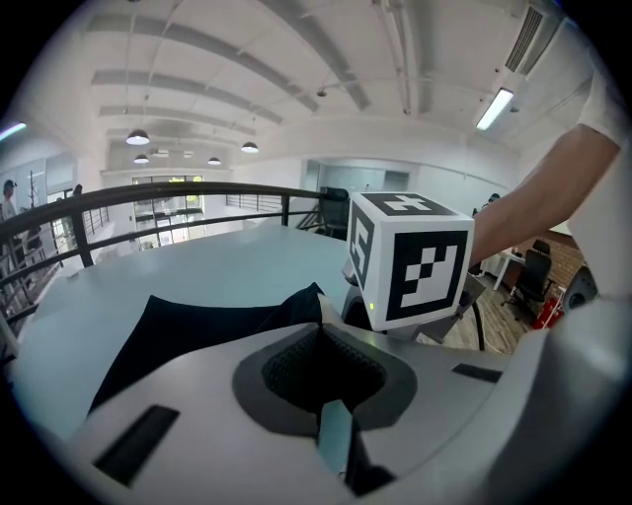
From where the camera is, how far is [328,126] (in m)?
3.85

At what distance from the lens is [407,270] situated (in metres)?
0.07

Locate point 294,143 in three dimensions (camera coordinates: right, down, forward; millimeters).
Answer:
(-857, -3716, 4541)

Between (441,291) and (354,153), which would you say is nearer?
(441,291)

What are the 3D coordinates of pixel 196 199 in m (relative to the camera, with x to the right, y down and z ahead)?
(-6.152, -2.509, 6.026)

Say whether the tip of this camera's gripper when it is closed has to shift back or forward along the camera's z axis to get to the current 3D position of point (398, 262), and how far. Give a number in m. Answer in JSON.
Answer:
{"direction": "back", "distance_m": 0.038}

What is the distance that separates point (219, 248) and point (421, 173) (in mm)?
4415

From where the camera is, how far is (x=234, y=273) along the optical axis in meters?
0.40

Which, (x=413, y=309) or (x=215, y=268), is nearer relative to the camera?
(x=413, y=309)

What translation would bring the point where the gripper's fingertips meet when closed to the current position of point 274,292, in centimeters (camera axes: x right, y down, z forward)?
(-11.9, 5.2, 24.1)

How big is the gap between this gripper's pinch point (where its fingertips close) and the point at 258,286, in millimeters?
306

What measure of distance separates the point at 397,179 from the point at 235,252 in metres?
5.76

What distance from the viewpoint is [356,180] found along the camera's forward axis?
5.37m

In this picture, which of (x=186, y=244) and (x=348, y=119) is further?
(x=348, y=119)

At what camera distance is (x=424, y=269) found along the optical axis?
7.2 centimetres

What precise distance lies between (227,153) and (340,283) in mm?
8659

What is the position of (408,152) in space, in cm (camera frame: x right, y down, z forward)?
(224.7, -247.3, 306.5)

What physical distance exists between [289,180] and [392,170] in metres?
3.69

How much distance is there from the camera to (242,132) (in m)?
4.51

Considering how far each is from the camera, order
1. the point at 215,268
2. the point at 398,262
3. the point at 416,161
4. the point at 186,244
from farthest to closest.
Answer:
the point at 416,161 > the point at 186,244 > the point at 215,268 > the point at 398,262

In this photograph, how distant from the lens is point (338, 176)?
18.597 ft

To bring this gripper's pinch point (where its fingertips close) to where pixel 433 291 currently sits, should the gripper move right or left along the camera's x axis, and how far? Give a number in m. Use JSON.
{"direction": "right", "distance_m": 0.059}

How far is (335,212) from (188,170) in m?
7.32

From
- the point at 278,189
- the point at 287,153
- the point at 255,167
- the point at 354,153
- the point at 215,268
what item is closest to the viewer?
the point at 215,268

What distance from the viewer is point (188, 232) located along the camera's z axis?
581.1 centimetres

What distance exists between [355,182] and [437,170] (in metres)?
3.02

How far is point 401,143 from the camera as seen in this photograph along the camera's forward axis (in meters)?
3.08
